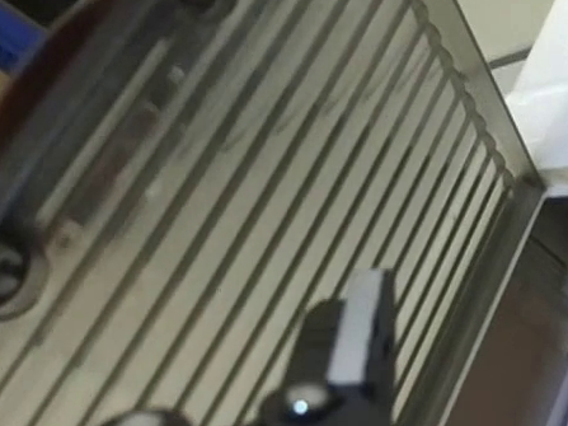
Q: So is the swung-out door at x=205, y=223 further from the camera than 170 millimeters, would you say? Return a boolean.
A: True
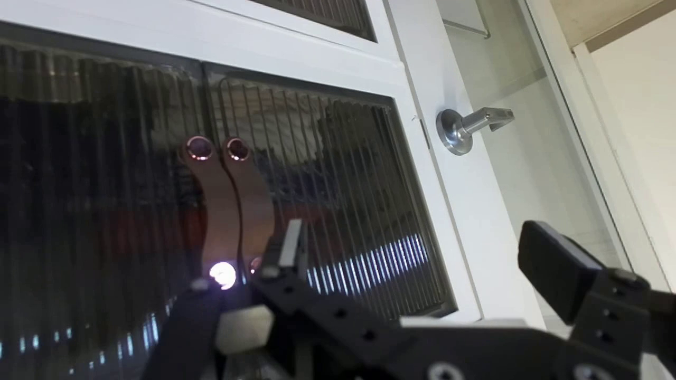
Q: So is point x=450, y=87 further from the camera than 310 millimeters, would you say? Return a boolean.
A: True
